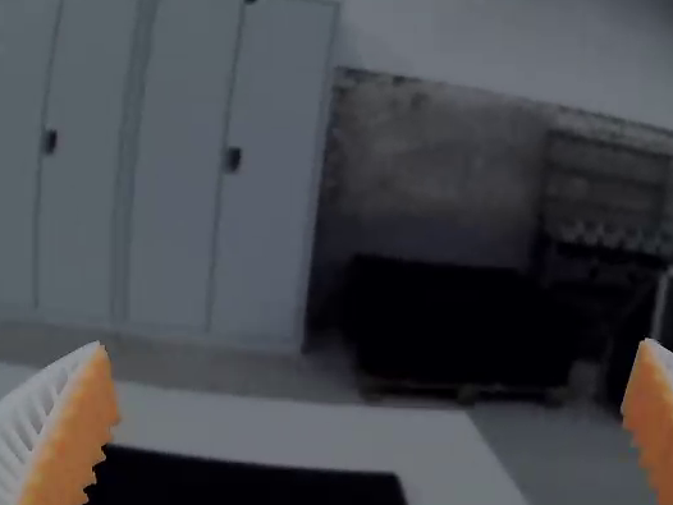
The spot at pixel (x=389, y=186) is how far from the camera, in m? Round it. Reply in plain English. In camera coordinates, the spot at pixel (x=389, y=186) has a depth of 4.1 m.
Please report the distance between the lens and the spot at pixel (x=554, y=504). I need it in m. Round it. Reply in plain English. The distance from the camera to the spot at pixel (x=554, y=504) comes out to 2.2 m.
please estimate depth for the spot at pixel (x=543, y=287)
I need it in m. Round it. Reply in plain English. The spot at pixel (x=543, y=287) has a depth from the camera of 3.9 m.
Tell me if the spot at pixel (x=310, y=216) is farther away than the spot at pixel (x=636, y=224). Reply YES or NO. NO
